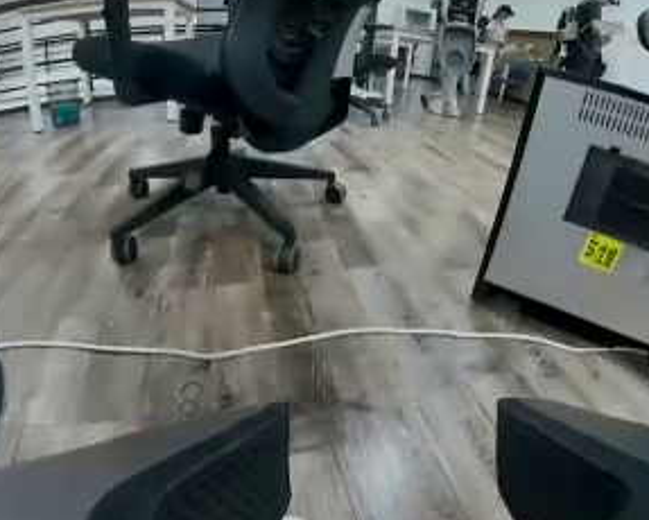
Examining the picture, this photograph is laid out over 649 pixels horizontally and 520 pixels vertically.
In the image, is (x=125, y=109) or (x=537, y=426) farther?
(x=125, y=109)

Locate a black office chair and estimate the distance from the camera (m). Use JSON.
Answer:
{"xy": [319, 1], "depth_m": 0.534}

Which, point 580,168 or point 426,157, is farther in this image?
point 426,157

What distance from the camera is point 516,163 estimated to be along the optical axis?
476 mm

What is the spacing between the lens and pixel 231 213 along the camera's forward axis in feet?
3.212

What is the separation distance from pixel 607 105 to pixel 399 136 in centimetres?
163.3

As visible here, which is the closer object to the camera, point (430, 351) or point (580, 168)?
point (580, 168)

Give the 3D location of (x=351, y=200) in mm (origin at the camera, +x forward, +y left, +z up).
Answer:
(1091, -85, 194)

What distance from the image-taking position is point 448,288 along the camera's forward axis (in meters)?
0.715

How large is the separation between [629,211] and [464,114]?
3081 mm

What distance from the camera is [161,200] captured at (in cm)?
76.7

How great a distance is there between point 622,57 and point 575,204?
5346 millimetres

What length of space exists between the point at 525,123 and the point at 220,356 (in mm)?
616

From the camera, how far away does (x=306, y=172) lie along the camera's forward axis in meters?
0.991

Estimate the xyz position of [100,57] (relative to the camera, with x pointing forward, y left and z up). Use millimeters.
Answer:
(588, 469, 394)

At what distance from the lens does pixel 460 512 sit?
0.347 metres

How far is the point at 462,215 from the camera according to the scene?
102.6 cm

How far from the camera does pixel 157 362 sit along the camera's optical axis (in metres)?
0.544
